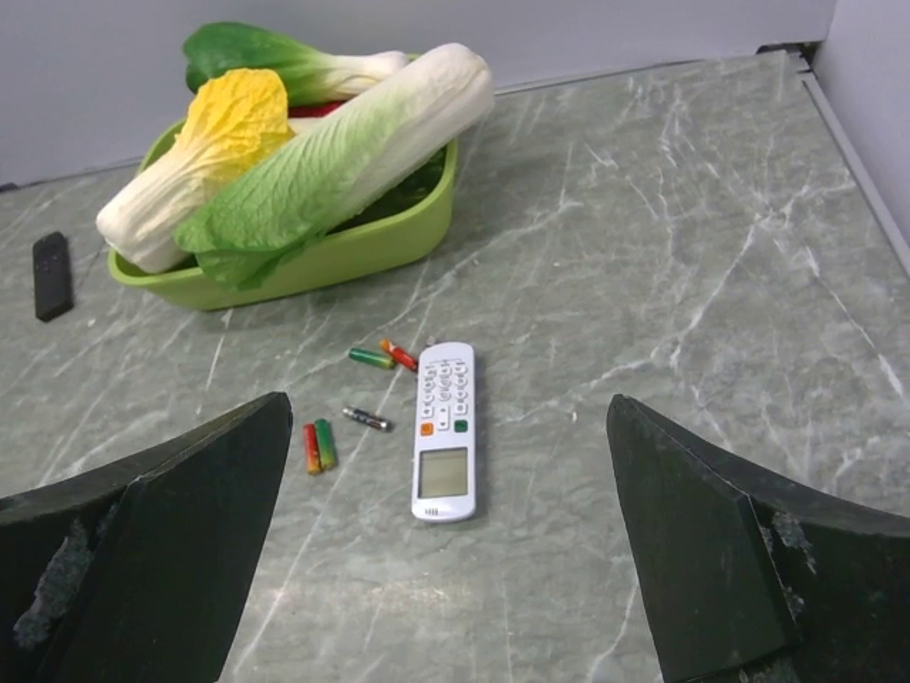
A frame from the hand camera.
Operator: Find the left/right offset of the white remote located at [444, 491] relative to the tips of the gripper. (Unit: inches)
Robot: 0.4 left
Operator: How far does the arm still need to advance before the fingertips are even with the white remote located at [444, 491], in inches?
Robot: 3.5
